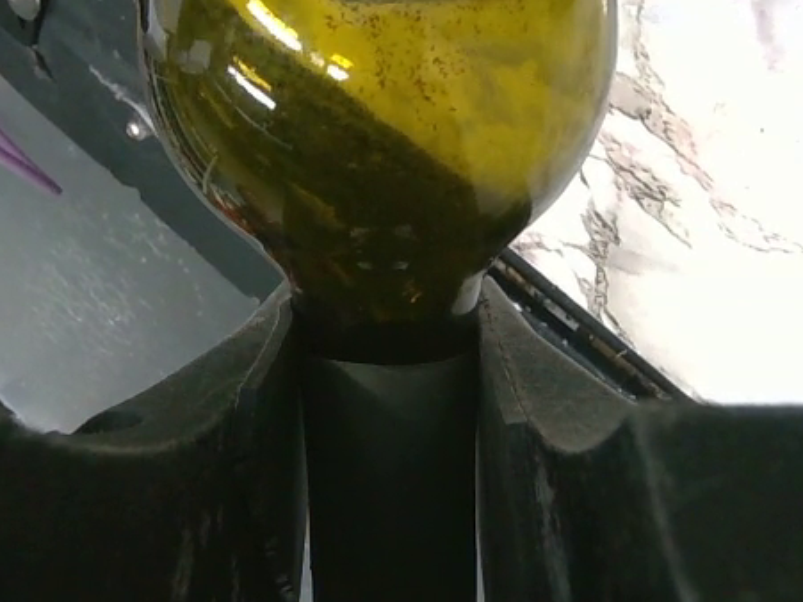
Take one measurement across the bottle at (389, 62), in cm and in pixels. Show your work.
True span ≈ 7.3 cm
Edge pixels: (143, 62), (613, 62)
Span in the image = 613 − 143 = 470 px
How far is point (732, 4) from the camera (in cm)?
22.4
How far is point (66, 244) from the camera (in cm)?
49.4
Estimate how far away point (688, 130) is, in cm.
24.7
